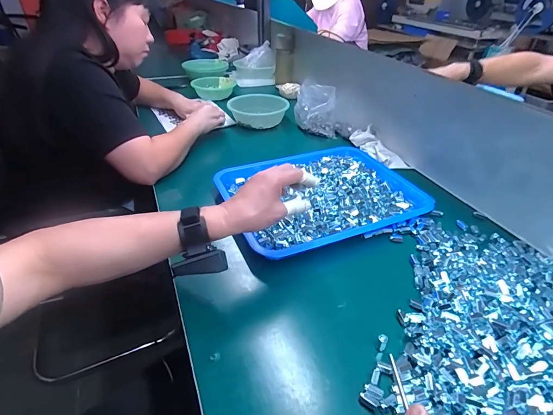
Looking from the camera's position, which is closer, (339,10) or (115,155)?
(115,155)

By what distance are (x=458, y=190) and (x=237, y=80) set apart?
38.08 inches

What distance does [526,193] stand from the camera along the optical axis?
0.60 meters

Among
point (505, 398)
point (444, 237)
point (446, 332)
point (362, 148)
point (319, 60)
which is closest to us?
point (505, 398)

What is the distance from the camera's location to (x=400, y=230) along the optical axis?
62.7 cm

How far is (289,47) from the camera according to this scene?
1.25 metres

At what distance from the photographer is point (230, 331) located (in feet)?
1.49

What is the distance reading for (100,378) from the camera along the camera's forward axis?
1134 mm

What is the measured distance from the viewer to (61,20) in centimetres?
77.2

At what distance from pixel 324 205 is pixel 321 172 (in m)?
0.12

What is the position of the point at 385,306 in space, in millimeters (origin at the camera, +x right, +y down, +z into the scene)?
(162, 146, 487)

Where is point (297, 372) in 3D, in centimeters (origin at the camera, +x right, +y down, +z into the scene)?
(2.6, 20.3, 40.7)

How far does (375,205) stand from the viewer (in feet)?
2.17

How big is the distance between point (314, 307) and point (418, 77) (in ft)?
1.95

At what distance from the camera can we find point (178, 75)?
1414 millimetres

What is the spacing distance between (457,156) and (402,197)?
16.6 cm

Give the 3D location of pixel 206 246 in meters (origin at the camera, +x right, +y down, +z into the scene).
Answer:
(-0.094, 0.053, 0.445)

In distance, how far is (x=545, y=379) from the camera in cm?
37.5

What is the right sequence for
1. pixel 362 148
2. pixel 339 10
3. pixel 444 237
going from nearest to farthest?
pixel 444 237, pixel 362 148, pixel 339 10

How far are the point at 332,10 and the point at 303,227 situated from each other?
1938 mm

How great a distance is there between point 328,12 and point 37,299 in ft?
7.39

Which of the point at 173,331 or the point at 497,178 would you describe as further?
the point at 173,331

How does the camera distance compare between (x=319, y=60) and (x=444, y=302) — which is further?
(x=319, y=60)
